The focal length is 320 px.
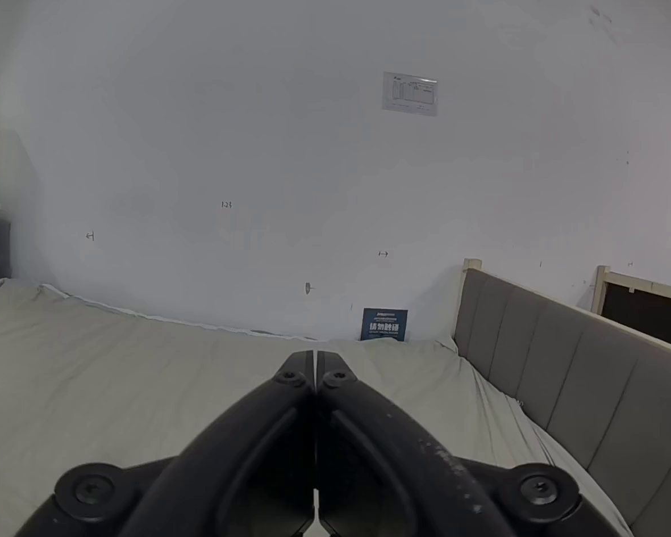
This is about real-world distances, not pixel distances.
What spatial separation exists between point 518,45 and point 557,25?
364mm

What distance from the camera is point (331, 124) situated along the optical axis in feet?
3.68

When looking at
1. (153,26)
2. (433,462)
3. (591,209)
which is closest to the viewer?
(433,462)

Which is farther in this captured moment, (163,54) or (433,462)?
(163,54)

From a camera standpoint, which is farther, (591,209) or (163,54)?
(591,209)

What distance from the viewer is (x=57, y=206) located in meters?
1.11

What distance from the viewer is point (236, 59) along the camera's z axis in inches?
41.28

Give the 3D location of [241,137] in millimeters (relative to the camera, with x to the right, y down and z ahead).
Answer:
(-358, -489, 1111)

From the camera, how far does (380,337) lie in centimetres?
126.3

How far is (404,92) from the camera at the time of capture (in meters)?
1.11

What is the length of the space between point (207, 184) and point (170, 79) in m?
0.49

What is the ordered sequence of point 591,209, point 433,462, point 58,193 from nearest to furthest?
point 433,462, point 58,193, point 591,209

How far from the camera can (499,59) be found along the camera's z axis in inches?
43.11

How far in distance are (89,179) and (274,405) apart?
151.7 centimetres

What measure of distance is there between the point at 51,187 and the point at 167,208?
2.234 ft

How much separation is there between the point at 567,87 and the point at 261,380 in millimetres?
1777

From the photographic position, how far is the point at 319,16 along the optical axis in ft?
3.38

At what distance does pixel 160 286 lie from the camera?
46.95 inches

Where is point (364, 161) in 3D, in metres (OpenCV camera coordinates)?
(0.111, -0.398, 1.155)

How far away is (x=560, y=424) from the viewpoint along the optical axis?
53.0 cm

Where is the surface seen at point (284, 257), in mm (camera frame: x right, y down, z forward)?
(-189, -39, 1203)

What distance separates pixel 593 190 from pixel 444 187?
2.761ft
